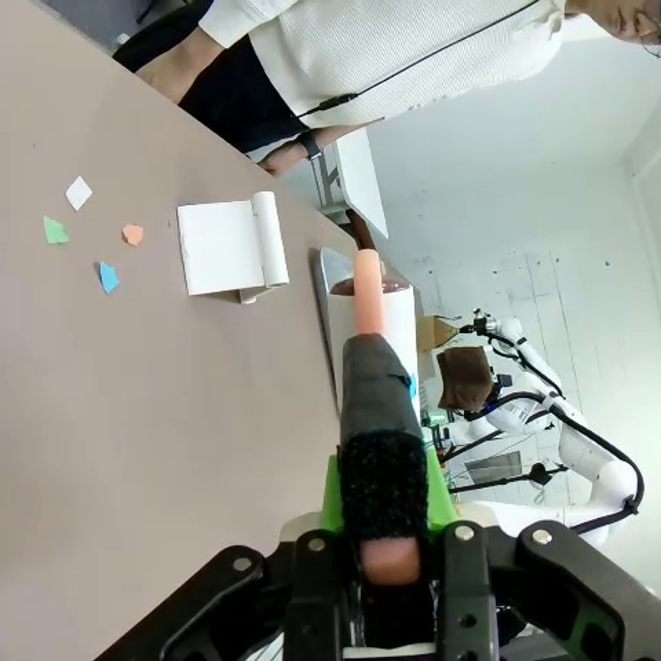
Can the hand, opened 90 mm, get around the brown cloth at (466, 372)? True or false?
False
